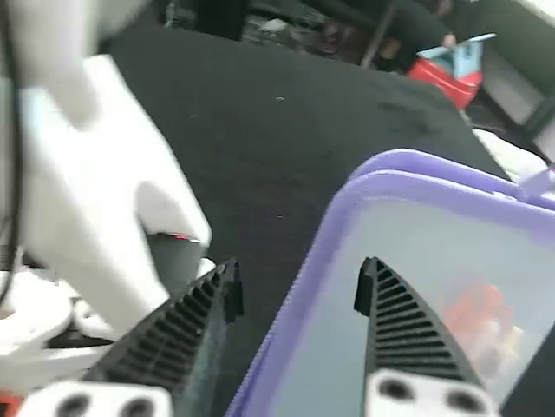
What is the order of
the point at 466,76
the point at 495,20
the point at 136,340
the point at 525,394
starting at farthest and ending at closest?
the point at 495,20 > the point at 466,76 > the point at 525,394 > the point at 136,340

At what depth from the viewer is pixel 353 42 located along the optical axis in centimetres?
207.8

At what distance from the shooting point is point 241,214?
0.376m

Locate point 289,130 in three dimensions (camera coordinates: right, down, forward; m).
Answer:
(0.021, -0.091, 0.488)

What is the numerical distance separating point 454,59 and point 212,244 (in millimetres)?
1761

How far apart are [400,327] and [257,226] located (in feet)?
0.911

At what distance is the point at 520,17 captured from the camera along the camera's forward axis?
224.6 cm

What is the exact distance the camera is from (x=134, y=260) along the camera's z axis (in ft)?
0.439

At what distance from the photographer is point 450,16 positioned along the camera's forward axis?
2.097 meters

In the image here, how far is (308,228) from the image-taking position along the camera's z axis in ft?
1.275

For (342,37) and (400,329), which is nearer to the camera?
(400,329)

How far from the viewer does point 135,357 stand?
9.0 centimetres

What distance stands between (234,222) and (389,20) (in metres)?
1.642

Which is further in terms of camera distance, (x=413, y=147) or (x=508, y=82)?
(x=508, y=82)

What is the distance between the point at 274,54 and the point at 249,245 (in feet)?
1.220

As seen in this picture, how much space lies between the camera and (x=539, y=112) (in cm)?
233.5

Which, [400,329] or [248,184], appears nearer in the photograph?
[400,329]

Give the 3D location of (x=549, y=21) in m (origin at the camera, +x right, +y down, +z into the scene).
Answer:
(1.423, -0.937, 2.006)

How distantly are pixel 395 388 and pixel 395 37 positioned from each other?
197.9cm

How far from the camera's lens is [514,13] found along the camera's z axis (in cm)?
225.5

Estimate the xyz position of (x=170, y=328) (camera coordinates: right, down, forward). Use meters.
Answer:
(-0.026, 0.031, 0.099)

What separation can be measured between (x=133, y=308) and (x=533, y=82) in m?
2.861

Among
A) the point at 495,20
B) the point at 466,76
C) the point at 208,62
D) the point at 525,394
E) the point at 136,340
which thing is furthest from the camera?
the point at 495,20
